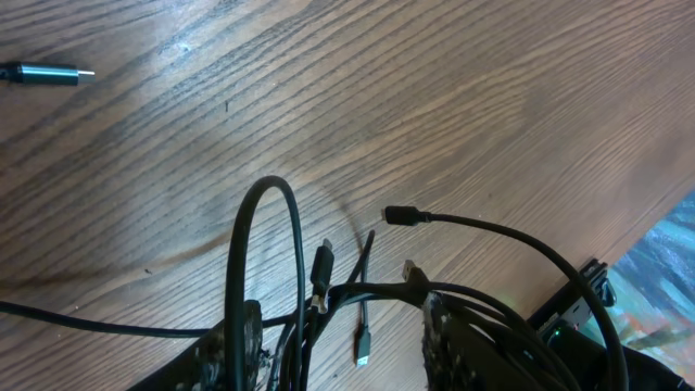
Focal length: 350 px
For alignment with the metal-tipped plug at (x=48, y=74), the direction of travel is left.
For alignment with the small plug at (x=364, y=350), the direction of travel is right.
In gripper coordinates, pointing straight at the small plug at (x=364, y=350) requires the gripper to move down.
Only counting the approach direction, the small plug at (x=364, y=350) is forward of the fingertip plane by 17 cm.
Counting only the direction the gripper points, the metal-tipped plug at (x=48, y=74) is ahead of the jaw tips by 10 cm.
